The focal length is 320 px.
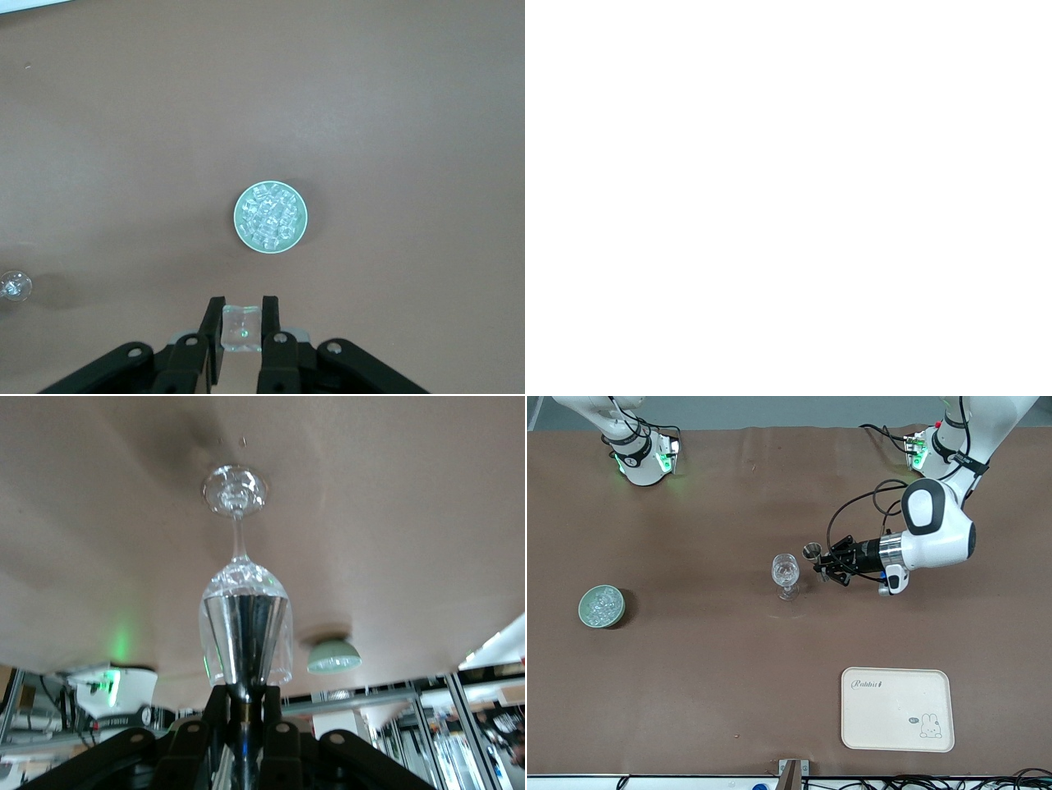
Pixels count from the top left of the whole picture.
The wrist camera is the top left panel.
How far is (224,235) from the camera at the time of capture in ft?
2.092

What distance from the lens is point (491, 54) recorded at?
0.577 m

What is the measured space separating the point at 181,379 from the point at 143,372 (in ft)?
0.085

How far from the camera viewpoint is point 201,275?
650mm

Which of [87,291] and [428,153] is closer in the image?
[428,153]

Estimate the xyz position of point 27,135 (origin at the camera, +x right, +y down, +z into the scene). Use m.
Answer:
(-0.473, -0.126, 0.627)

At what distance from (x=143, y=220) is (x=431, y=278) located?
1.937 ft

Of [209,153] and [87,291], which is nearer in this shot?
[209,153]

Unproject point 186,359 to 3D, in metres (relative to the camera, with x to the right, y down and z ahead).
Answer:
(-0.026, 0.054, 0.106)

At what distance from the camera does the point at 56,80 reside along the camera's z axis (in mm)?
612

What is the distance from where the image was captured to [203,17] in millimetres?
588

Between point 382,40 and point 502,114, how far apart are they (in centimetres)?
26.4

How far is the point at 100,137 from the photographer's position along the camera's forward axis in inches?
24.51

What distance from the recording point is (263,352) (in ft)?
0.362

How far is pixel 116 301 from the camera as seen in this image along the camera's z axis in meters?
0.664

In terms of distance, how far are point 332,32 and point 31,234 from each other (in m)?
0.722
